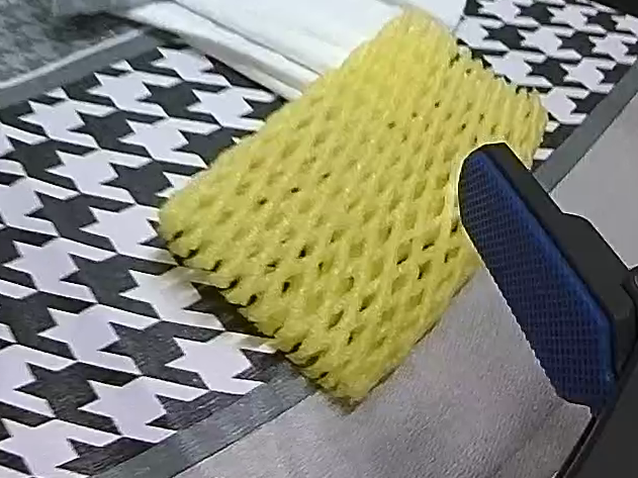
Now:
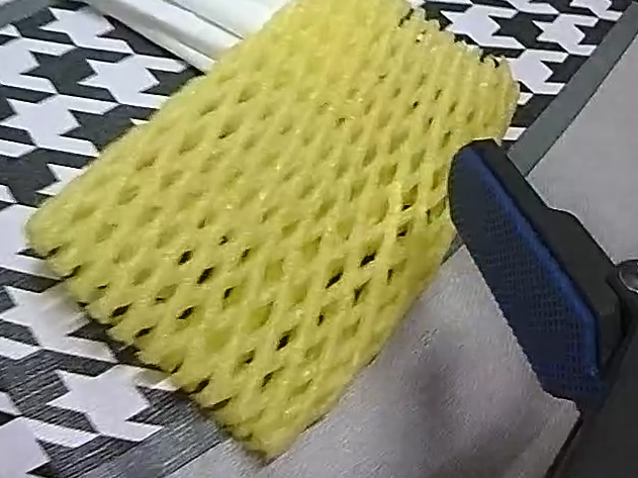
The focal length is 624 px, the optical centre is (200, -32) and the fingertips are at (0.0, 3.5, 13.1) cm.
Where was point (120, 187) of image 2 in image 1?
[236, 182]
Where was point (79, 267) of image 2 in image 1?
[203, 244]
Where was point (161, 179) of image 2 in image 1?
[267, 177]
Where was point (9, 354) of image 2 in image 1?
[132, 324]
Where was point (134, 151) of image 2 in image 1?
[247, 154]
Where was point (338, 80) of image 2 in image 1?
[403, 104]
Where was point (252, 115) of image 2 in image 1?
[337, 130]
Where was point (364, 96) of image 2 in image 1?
[423, 117]
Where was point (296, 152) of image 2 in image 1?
[372, 158]
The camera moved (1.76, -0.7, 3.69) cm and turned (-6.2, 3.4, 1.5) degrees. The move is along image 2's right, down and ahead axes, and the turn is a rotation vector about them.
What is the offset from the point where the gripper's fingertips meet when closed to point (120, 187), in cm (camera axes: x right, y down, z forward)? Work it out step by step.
In image 1: (236, 182)
Lens distortion: too large to triangulate
Estimated depth ≈ 12.1 cm
Right of the camera ≈ -1.6 cm
Down from the camera ≈ 4.5 cm
Offset = (right, down, depth) - fingertips = (-1.6, 4.5, 12.1) - (0.0, 3.5, 13.1) = (-1.6, 1.0, -1.0) cm
Between the fingers? yes
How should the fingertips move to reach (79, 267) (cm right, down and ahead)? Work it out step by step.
In image 1: (203, 244)
Lens distortion: large, but it mostly cancels out here
Corrected for the turn = (203, 244) rotated by (6.2, -3.4, -1.5) degrees = (173, 167)
Shift in y = 167 - 267 = -100 px
Pixels from centre = 167 - (-32) = 199 px
Depth = (focal length * move down - pixels from centre * move ahead) / shift = (624 * (-0.7) - 199 * 3.69) / (-100) = (-436.8 - 734.31) / (-100) = -1171.11 / (-100) = 11.7 cm
Right of the camera ≈ -2.5 cm
Down from the camera ≈ 6.2 cm
Offset = (right, down, depth) - fingertips = (-2.5, 6.2, 11.7) - (0.0, 3.5, 13.1) = (-2.5, 2.7, -1.4) cm
Between the fingers? no
